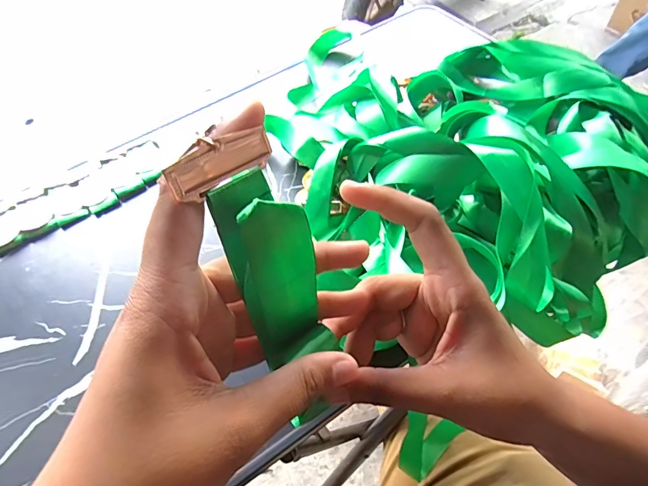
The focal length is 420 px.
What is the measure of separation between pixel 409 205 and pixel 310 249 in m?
0.073

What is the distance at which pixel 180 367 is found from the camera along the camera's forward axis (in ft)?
0.456

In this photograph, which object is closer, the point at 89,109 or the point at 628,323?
the point at 628,323

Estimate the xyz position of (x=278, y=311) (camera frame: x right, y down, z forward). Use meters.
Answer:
(-0.019, 0.029, 0.173)

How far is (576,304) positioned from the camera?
1.029ft

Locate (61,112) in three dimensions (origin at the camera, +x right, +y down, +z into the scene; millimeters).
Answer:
(-1156, -573, 1829)

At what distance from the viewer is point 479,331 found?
0.667 feet

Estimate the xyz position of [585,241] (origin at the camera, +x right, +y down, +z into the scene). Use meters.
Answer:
(0.227, -0.001, 0.360)

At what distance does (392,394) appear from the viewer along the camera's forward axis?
0.201 m

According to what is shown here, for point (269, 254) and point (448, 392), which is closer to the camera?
point (269, 254)

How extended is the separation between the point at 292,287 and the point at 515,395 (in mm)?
120

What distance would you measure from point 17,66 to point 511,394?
7.397ft

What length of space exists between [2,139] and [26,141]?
0.088 m

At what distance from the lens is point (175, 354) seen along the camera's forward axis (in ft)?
0.450

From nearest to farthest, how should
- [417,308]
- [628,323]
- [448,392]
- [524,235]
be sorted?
[448,392], [417,308], [524,235], [628,323]

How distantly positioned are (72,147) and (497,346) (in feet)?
7.079

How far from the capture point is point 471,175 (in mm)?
336

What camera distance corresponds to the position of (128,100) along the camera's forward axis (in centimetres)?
205.7

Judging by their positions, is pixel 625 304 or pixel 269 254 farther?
pixel 625 304

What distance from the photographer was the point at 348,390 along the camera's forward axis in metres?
0.204

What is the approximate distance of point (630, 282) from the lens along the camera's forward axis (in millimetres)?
1079

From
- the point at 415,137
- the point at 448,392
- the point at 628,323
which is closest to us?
the point at 448,392

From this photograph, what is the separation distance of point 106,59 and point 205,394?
88.44 inches
